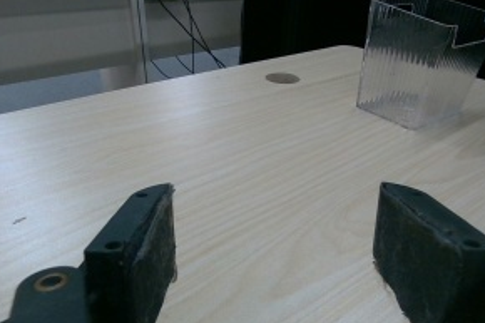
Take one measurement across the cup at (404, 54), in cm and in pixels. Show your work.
Actual size ≈ 12.4 cm
Endpoints: (366, 42), (474, 78)
Size in the image = √((474 - 366)² + (78 - 42)²) = 114 px
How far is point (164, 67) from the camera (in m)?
1.951
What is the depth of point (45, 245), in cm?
22.4
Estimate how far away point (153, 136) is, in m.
0.350
